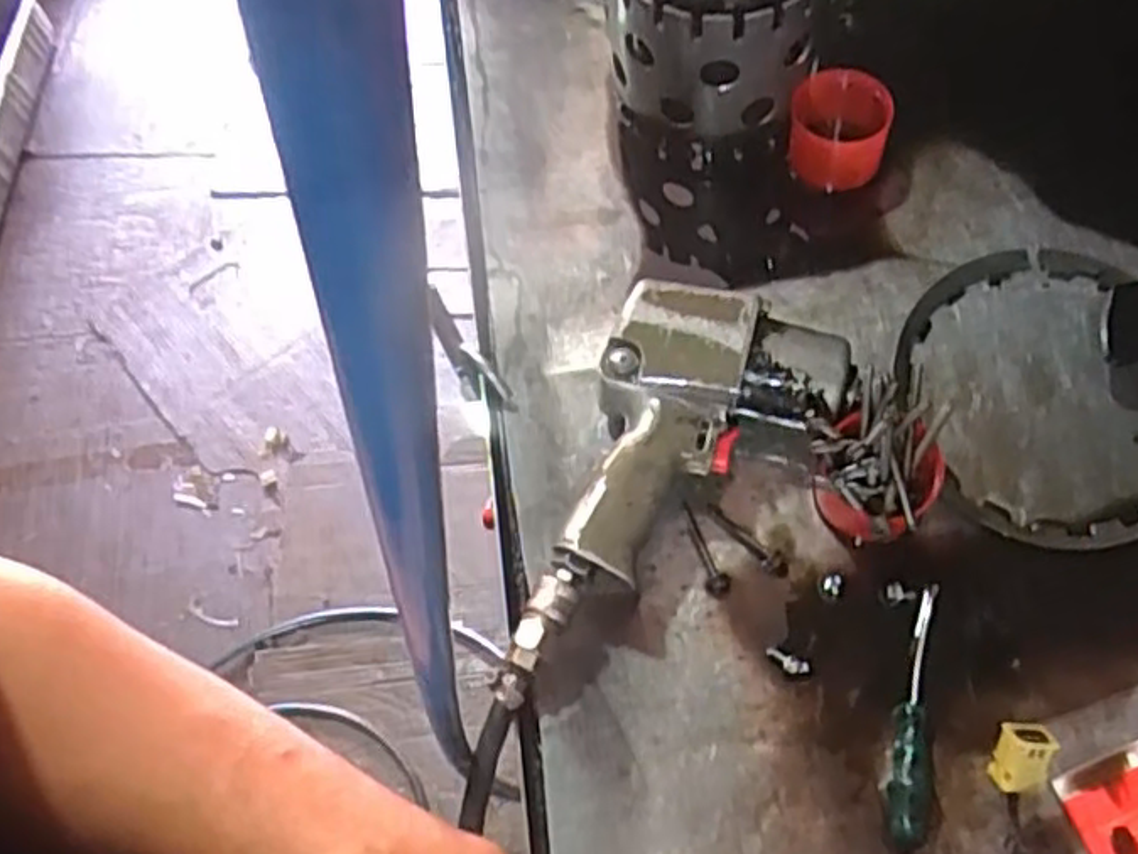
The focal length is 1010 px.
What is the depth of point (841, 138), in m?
0.656
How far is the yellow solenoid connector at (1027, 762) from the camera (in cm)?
48.3
